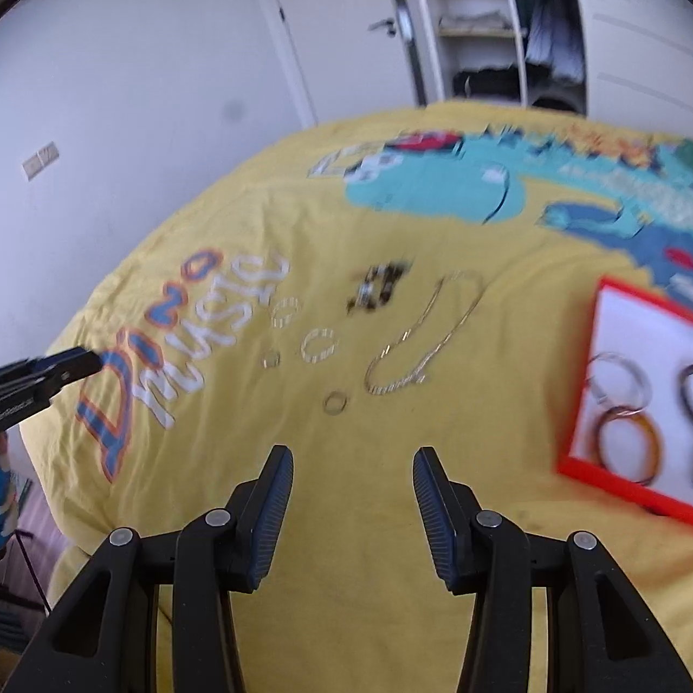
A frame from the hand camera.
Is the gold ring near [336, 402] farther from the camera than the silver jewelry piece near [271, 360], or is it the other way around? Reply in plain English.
Of the gold ring near [336, 402] and the silver jewelry piece near [271, 360], the more remote from the camera is the silver jewelry piece.

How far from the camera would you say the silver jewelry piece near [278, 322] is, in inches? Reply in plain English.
The distance from the camera to the silver jewelry piece near [278, 322] comes out to 15.0 inches.

